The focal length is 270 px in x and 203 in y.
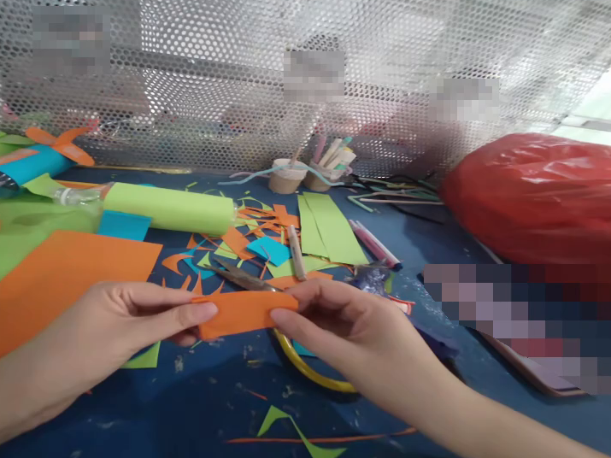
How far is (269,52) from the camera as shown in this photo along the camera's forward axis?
63.07 inches

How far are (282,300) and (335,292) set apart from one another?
3.7 cm

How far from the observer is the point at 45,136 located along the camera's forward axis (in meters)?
0.320

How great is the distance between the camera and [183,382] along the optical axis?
21.5 centimetres

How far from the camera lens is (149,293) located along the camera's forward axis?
0.569ft

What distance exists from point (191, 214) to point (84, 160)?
0.269 metres

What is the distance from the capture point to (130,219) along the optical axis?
0.287 m

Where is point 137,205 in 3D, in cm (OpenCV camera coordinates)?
(-20.5, -3.6, 29.5)

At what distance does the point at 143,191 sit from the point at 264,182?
0.938 ft

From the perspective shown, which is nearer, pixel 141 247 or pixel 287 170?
pixel 141 247

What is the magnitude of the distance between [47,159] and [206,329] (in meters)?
0.414

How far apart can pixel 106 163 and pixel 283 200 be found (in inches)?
14.70

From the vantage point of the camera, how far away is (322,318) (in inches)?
9.35

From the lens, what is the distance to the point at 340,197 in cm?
57.3

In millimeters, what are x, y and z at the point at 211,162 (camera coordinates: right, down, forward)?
(-193, -183, 520)

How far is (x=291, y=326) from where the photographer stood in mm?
194

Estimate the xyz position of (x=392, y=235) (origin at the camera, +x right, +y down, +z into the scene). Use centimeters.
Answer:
(13.6, 1.1, 49.1)

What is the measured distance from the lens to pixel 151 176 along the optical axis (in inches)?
17.84

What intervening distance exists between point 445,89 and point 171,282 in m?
1.891

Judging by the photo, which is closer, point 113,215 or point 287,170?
point 113,215
